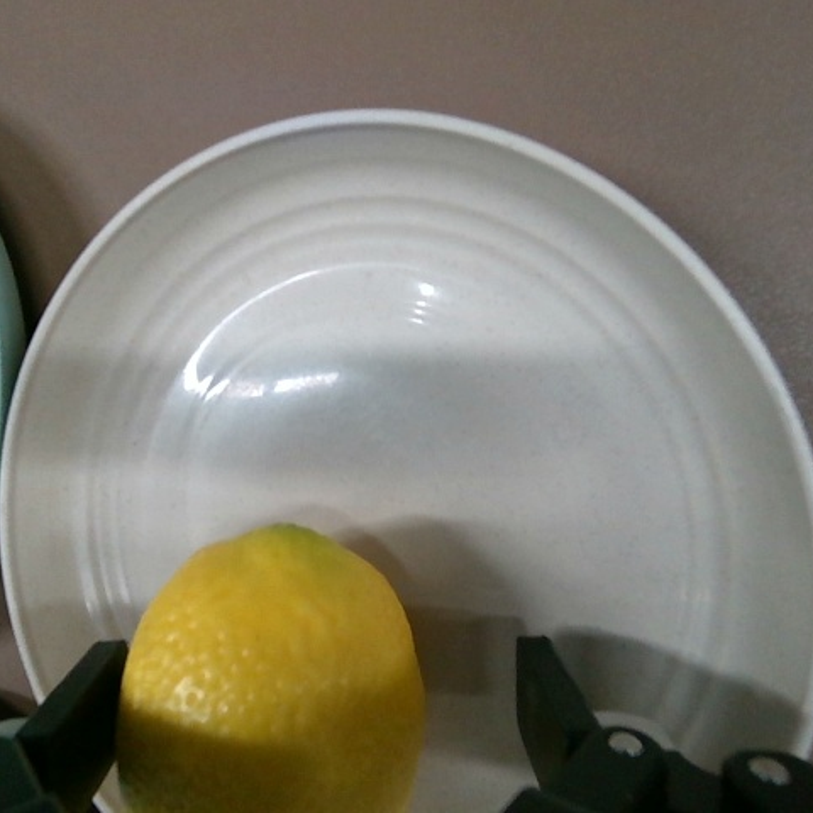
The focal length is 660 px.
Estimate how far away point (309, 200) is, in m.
0.160
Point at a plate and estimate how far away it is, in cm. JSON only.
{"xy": [500, 425], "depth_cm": 15.4}
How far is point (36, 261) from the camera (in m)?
0.209
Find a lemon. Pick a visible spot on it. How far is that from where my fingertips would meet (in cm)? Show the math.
Where the fingertips would meet: pixel (325, 647), depth: about 16.4 cm
Lemon: pixel (273, 680), depth: about 11.9 cm
Ahead = object depth - fingertip depth = 11.9 - 16.4 = -4.5 cm
Right of the fingertips: about -0.6 cm
Down from the fingertips: about -1.1 cm
Distance = sqrt(ahead^2 + right^2 + down^2) = sqrt((-4.5)^2 + (-0.6)^2 + (-1.1)^2) = 4.7 cm
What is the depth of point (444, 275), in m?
0.156
